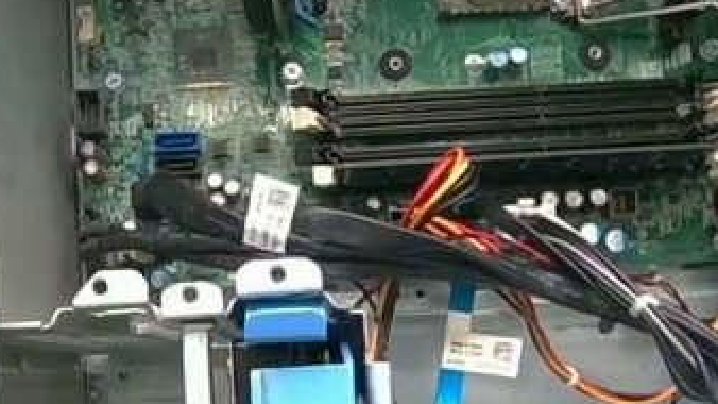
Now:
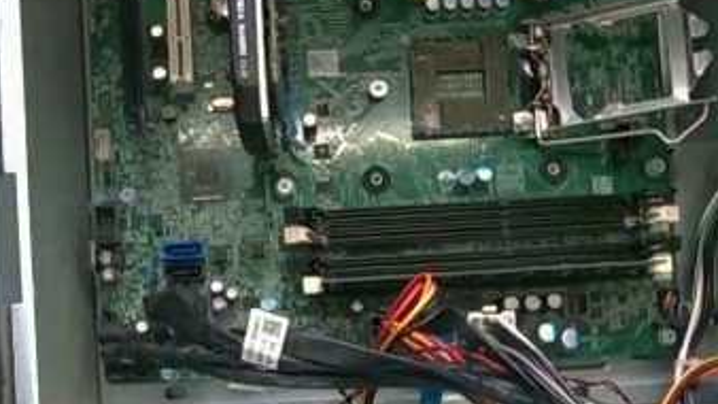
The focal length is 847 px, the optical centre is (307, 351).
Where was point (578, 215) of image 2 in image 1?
[625, 102]
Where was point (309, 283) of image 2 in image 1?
[319, 173]
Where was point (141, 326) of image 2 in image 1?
[129, 225]
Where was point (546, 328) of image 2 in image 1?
[589, 228]
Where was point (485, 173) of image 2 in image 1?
[518, 55]
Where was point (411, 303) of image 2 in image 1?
[439, 177]
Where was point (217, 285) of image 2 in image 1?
[215, 180]
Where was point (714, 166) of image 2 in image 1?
out of view
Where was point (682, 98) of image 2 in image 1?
out of view
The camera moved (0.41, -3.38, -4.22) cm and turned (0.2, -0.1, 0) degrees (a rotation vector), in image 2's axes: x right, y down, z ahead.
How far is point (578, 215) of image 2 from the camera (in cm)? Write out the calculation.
Match in image 1: (625, 102)
Lens distortion: small
With the camera's turn undone = (625, 102) rotated by (-0.2, 0.1, 0) degrees = (626, 105)
Disparity in y = 105 - 215 = -110 px
Pixels from centre = 105 - 351 = -246 px
Depth = (focal length * move down - pixels from centre * move ahead) / disparity = (847 * (-3.38) - (-246) * (-4.22)) / (-110) = (-2862.86 - 1038.12) / (-110) = -3900.98 / (-110) = 35.5 cm
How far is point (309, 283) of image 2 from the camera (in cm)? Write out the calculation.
Match in image 1: (319, 173)
Lens distortion: small
With the camera's turn undone = (319, 173) rotated by (-0.2, 0.1, 0) degrees = (320, 176)
Disparity in y = 176 - 283 = -107 px
Pixels from centre = 176 - 351 = -175 px
Depth = (focal length * move down - pixels from centre * move ahead) / disparity = (847 * (-3.38) - (-175) * (-4.22)) / (-107) = (-2862.86 - 738.5) / (-107) = -3601.36 / (-107) = 33.7 cm
